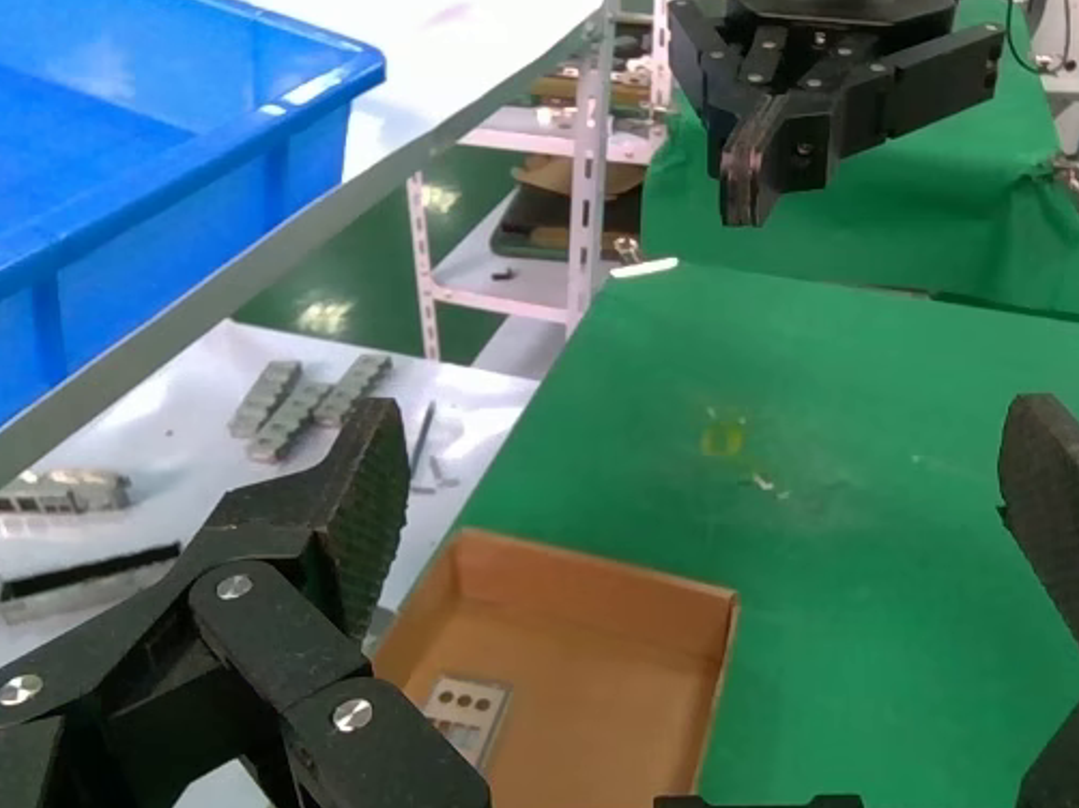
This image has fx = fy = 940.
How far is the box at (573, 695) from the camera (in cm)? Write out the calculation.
Actual size ~ 19.0 cm
Edge pixels: (382, 648), (707, 729)
Apparent size = sqrt((707 - 382)**2 + (729 - 648)**2) = 335 px
Depth = focal length * actual size / apparent size = 940 * 19.0 / 335 = 53.3 cm
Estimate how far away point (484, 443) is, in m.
0.897
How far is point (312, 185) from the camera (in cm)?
42.7
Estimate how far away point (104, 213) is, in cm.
29.4
